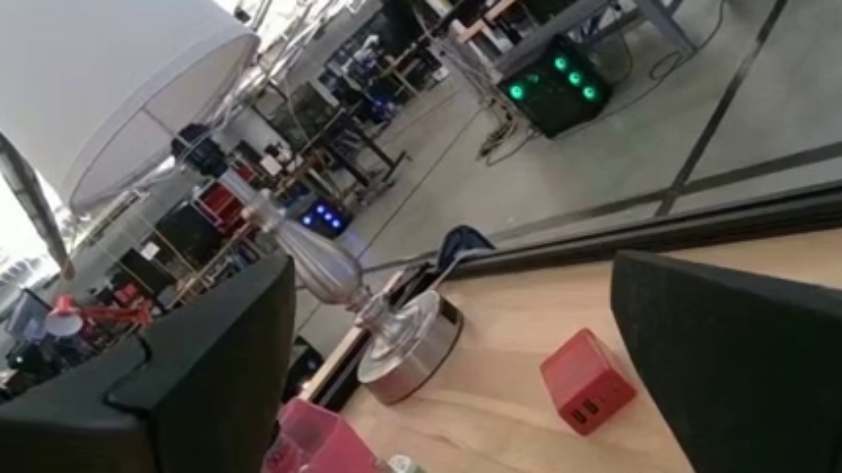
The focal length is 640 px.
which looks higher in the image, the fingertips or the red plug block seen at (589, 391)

The fingertips

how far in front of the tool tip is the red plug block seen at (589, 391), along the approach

0.225 metres

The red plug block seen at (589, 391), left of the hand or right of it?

Right

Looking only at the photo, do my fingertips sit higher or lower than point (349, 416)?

Higher

